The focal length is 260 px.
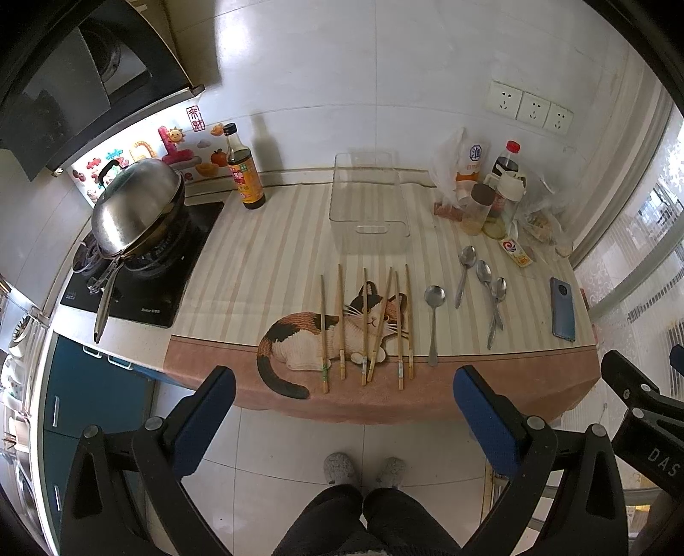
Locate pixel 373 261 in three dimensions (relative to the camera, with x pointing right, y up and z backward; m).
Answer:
(0.062, 0.062, -0.549)

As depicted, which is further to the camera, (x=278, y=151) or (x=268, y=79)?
(x=278, y=151)

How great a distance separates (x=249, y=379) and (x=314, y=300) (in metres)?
0.195

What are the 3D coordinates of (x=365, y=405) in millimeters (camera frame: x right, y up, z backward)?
(36, -192, -409)

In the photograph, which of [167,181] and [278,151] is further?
[278,151]

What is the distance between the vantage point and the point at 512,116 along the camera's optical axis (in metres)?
0.438

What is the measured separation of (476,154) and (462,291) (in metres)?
0.337

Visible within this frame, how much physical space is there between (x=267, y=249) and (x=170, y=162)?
1.582ft

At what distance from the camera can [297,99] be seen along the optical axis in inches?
19.11

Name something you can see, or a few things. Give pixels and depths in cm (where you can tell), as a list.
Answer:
- small carton (515, 250): 53.6 cm
- lidded wok (137, 210): 42.5 cm
- clear plastic bin (368, 201)
- blue phone (562, 310): 45.0 cm
- soy sauce bottle (244, 169): 54.8 cm
- cat-print table mat (299, 257): 56.5 cm

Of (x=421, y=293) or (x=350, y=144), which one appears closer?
(x=421, y=293)

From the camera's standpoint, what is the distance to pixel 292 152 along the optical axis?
0.622 metres

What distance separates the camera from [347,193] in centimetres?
66.0

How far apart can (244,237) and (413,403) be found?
52.6 centimetres

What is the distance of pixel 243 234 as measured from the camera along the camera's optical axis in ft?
2.006

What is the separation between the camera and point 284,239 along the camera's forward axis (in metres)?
0.594

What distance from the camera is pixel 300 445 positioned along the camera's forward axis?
102.6cm

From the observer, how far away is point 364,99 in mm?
481
